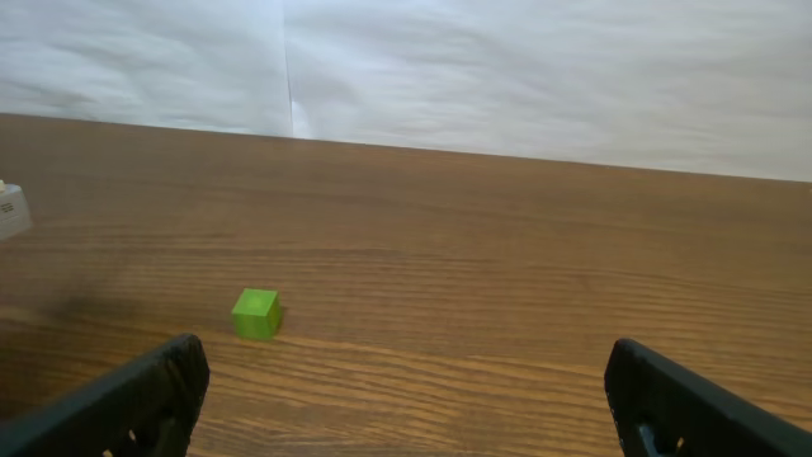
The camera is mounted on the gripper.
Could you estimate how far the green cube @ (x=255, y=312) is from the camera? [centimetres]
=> about 30.8 centimetres
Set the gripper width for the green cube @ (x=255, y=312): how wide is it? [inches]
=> about 1.4 inches
